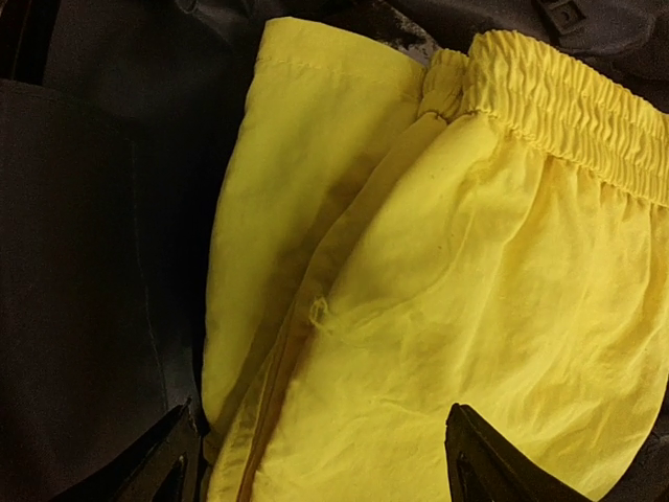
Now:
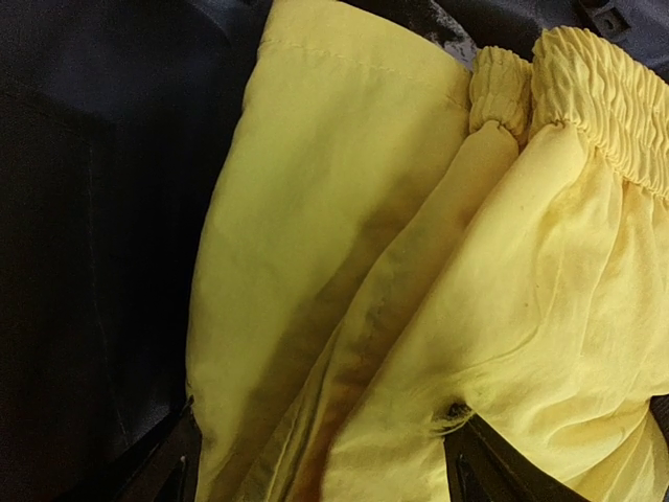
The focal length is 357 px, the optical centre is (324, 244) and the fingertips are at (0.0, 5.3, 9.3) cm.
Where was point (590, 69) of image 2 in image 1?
[509, 66]
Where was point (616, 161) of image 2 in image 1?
[532, 139]
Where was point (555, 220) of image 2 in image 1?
[470, 186]
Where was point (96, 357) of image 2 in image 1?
[139, 303]
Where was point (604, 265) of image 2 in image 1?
[522, 222]
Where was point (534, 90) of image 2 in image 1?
[464, 86]
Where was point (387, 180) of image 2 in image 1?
[348, 162]
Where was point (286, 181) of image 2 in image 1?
[277, 164]
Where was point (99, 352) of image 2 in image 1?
[141, 300]
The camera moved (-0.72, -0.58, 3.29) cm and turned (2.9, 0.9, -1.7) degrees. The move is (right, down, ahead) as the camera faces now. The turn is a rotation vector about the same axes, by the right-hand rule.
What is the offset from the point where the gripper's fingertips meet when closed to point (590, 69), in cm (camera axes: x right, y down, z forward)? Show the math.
Same point in image 1: (509, 66)
Lens distortion: too large to triangulate
Depth ≈ 7.3 cm
Right of the camera ≈ 7.5 cm
Down from the camera ≈ -5.0 cm
From the fingertips = (right, down, depth) - fingertips = (7.5, -5.0, 7.3) - (0.0, 5.3, 9.3) = (7.5, -10.3, -2.0) cm
Is that point where the fingertips would close? no
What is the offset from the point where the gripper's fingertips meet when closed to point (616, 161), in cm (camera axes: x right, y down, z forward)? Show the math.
Same point in image 1: (532, 139)
Lens distortion: too large to triangulate
Depth ≈ 7.7 cm
Right of the camera ≈ 8.4 cm
Down from the camera ≈ -2.4 cm
From the fingertips = (right, down, depth) - fingertips = (8.4, -2.4, 7.7) - (0.0, 5.3, 9.3) = (8.4, -7.7, -1.6) cm
Is that point where the fingertips would close? no
